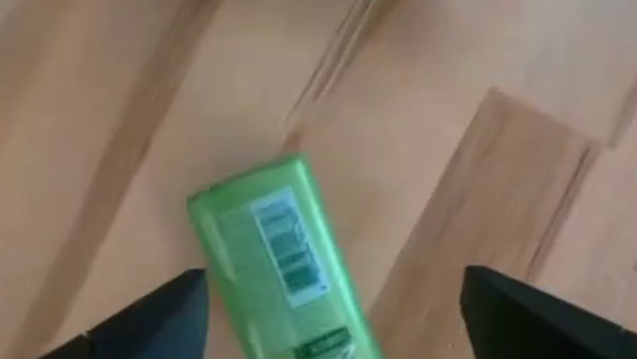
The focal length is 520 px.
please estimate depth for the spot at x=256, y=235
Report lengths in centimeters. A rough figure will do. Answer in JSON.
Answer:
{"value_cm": 13}
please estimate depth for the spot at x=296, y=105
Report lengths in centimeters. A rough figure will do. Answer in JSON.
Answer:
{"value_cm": 16}
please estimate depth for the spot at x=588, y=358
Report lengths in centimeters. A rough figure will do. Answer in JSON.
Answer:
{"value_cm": 7}
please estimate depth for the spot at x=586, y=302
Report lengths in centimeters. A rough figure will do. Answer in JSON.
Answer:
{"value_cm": 16}
